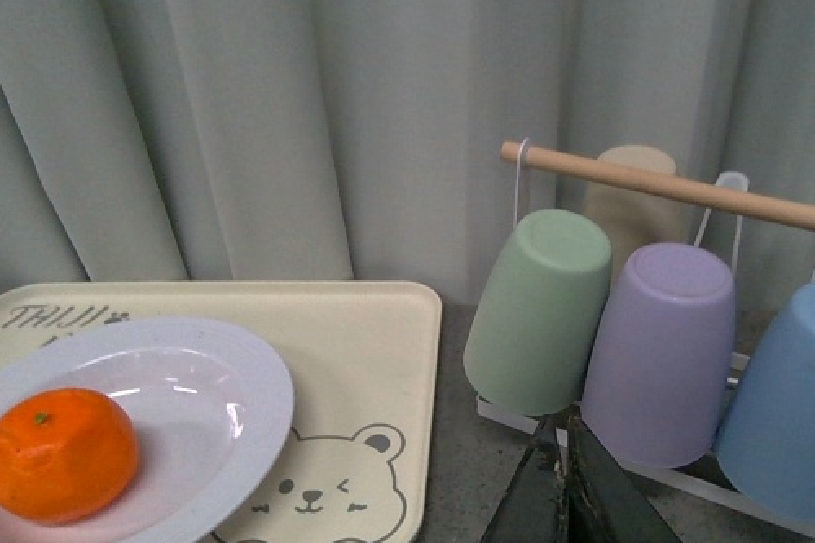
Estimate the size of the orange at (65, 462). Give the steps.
Physical size ≈ 7.5 cm
Endpoints: (12, 409), (107, 504)
Size in the image = √((107 - 12)² + (504 - 409)²) = 134 px
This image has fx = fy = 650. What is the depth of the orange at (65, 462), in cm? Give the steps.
Distance = focal length × physical size / size in the image = 650 × 7.5 / 134 = 36.4 cm
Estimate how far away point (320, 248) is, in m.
0.548
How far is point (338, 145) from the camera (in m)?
0.511
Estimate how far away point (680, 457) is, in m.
0.345
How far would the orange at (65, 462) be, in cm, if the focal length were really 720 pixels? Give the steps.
Distance = focal length × physical size / size in the image = 720 × 7.5 / 134 = 40.3 cm
